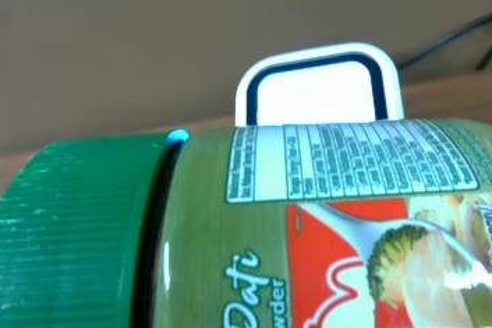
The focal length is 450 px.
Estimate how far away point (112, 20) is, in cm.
31.5
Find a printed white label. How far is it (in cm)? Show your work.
Location: (336, 161)
Opposite edges: (230, 165), (463, 155)
Apparent size = √((463 - 230)² + (165 - 155)²) = 233 px
Actual size ≈ 3.8 cm
Depth = focal length · actual size / apparent size = 450 · 3.8 / 233 = 7.3 cm
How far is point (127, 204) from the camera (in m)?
0.068
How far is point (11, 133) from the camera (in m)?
0.400
